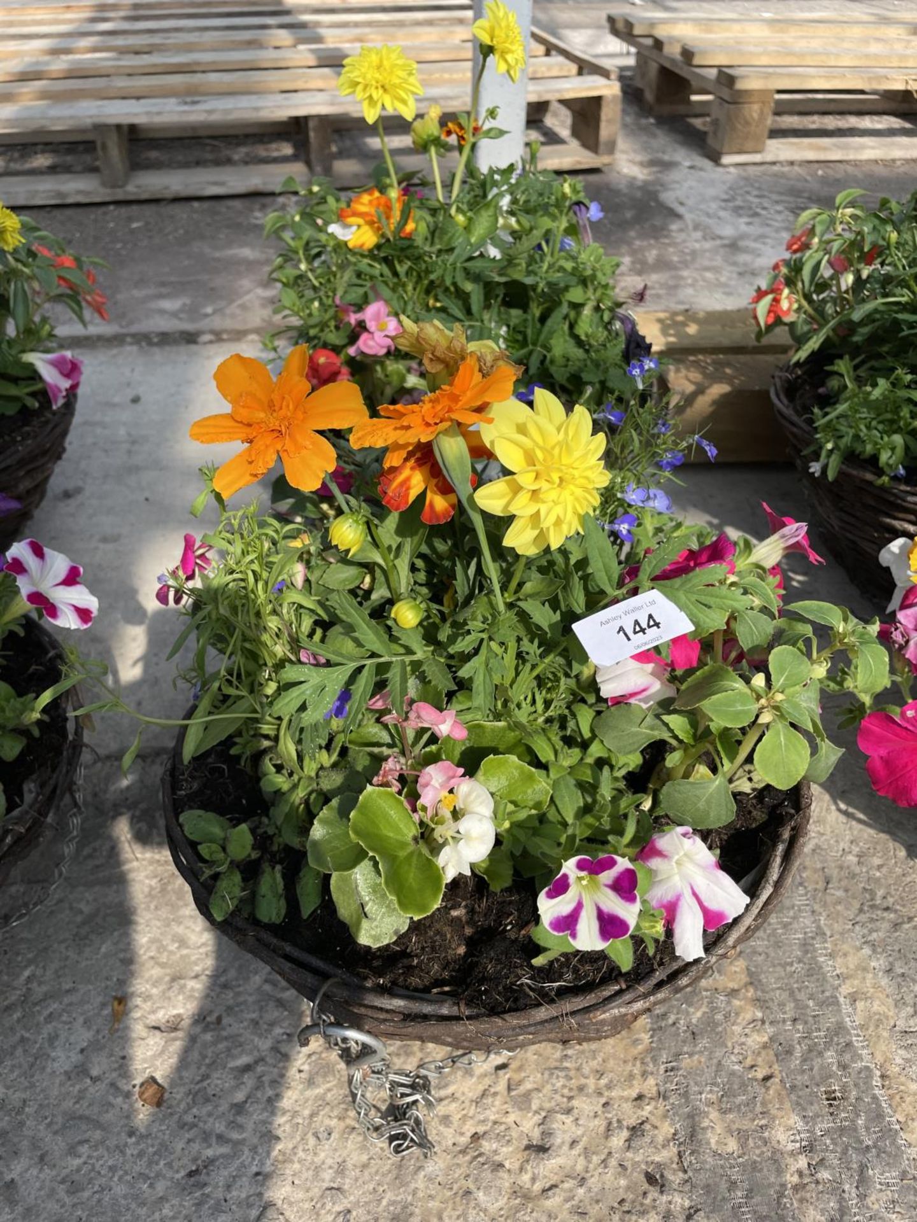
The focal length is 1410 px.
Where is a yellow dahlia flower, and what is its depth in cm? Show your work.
Position in the image: (542, 471)
Edges: (542, 390), (543, 550)
Size in pixels = √((543 - 542)² + (550 - 390)²) = 160 px
Physical size ≈ 6.9 cm
Distance = focal length × physical size / size in pixels = 1410 × 6.9 / 160 = 60.8 cm
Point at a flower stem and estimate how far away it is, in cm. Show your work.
Position in the image: (469, 133)
Edges: (453, 204), (484, 55)
Size in pixels = √((484 - 453)² + (204 - 55)²) = 152 px
Physical size ≈ 10.6 cm
Distance = focal length × physical size / size in pixels = 1410 × 10.6 / 152 = 98.3 cm
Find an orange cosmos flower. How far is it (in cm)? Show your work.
Position in the image: (277, 422)
Edges: (192, 438), (365, 405)
Size in pixels = √((365 - 192)² + (438 - 405)²) = 176 px
Physical size ≈ 7.8 cm
Distance = focal length × physical size / size in pixels = 1410 × 7.8 / 176 = 62.5 cm
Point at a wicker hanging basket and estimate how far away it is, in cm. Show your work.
Position in the image: (451, 1013)
Edges: (197, 905), (749, 935)
Size in pixels = √((749 - 197)² + (935 - 905)²) = 553 px
Physical size ≈ 27.4 cm
Distance = focal length × physical size / size in pixels = 1410 × 27.4 / 553 = 69.9 cm
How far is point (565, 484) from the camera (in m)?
0.601
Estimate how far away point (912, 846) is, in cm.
89.9
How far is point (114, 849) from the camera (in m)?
0.902
